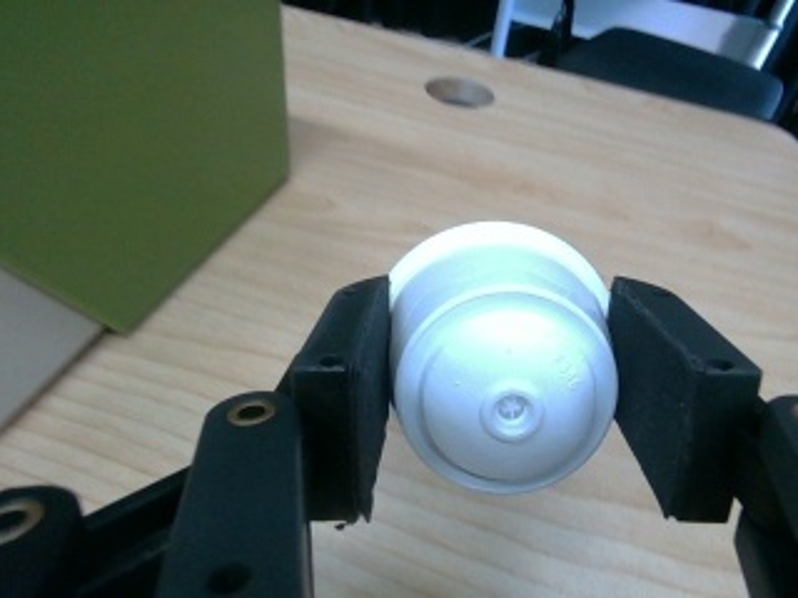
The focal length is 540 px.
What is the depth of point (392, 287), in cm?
10.7
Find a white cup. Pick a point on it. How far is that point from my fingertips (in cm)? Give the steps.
Where the fingertips would meet: pixel (488, 330), depth ≈ 11.2 cm
White cup: pixel (502, 362), depth ≈ 8.3 cm
Ahead = object depth − fingertip depth = 8.3 − 11.2 = -2.9 cm
Right of the fingertips ≈ 0.0 cm
Down from the fingertips ≈ 0.3 cm
Straight-line distance = √(ahead² + right² + down²) = √((-2.9)² + 0.0² + 0.3²) = 2.9 cm
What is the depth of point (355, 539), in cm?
15.4
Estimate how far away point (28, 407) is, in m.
0.17
